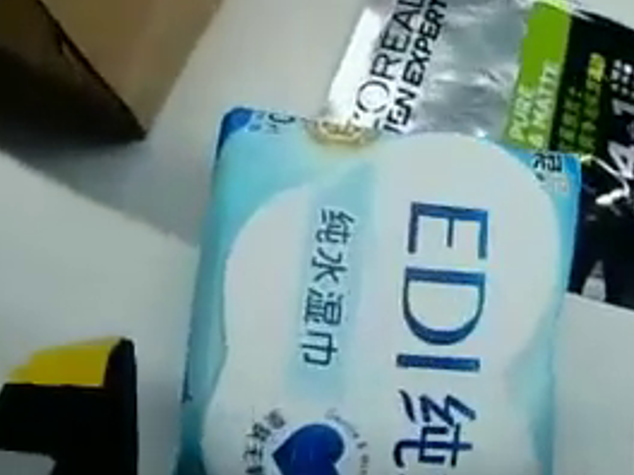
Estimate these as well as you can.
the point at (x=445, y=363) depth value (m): 0.10
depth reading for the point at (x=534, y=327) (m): 0.10
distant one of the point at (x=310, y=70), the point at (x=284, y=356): point at (x=310, y=70)
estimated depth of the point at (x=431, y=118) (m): 0.17
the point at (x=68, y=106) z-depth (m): 0.17
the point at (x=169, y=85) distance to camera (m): 0.17
